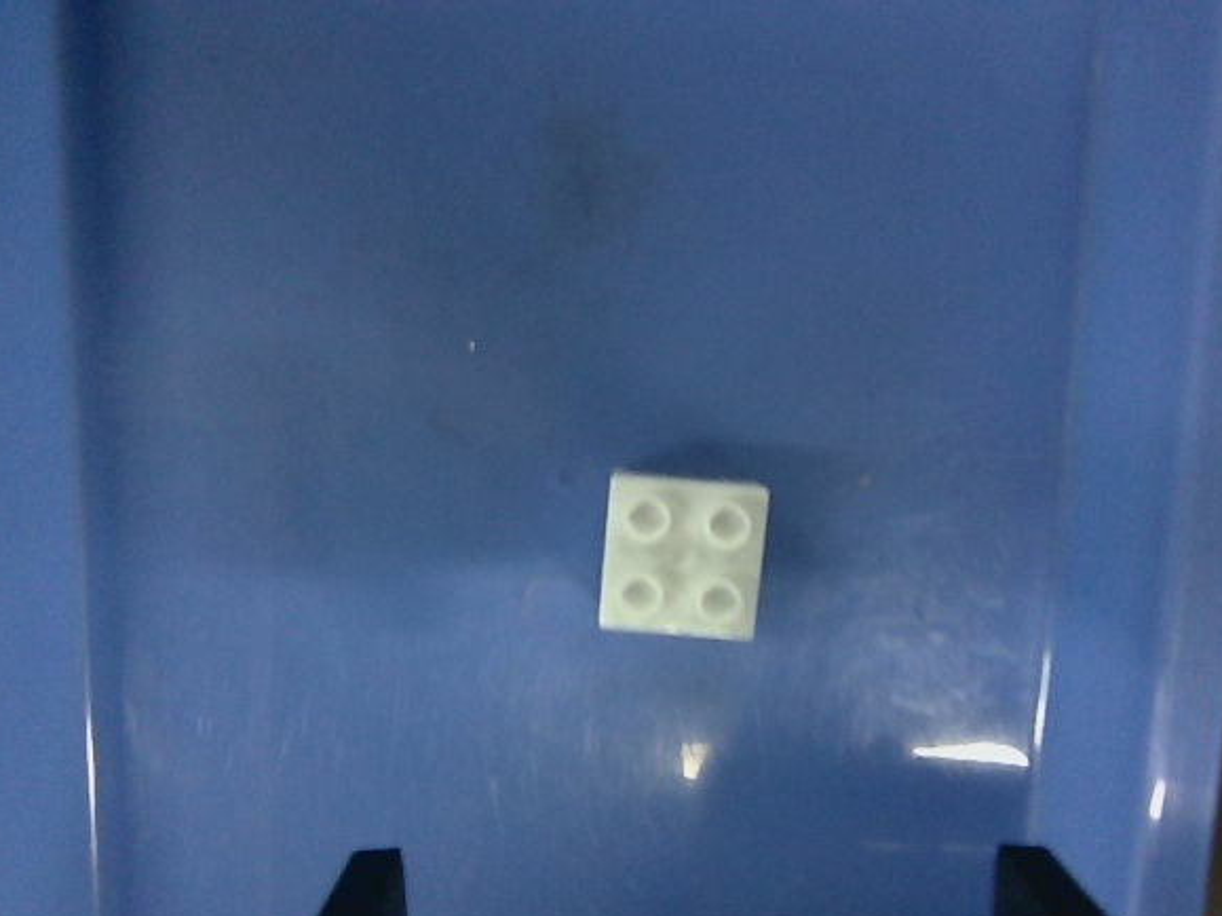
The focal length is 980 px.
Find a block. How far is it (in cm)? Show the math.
Position in the image: (680, 537)
Opposite edges: (603, 550), (761, 563)
Span in pixels = sqrt((761 - 603)^2 + (563 - 550)^2) = 159 px
Physical span ≈ 3.3 cm
Depth = focal length * physical span / span in pixels = 980 * 3.3 / 159 = 20.3 cm
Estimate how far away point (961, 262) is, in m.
0.21
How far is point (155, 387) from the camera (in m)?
0.22
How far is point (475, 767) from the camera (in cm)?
22.9
